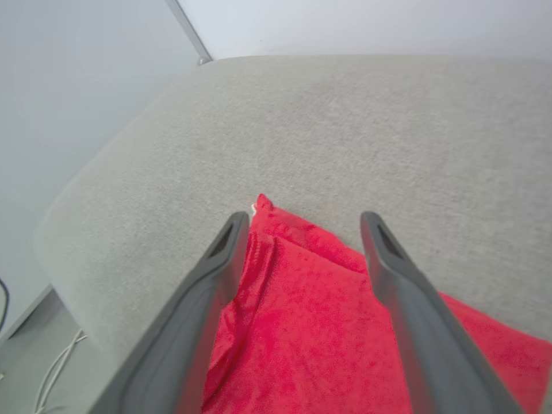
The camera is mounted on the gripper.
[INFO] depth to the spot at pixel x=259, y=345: 7.4 inches
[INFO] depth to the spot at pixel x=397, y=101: 12.0 inches
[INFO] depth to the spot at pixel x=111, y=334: 11.2 inches
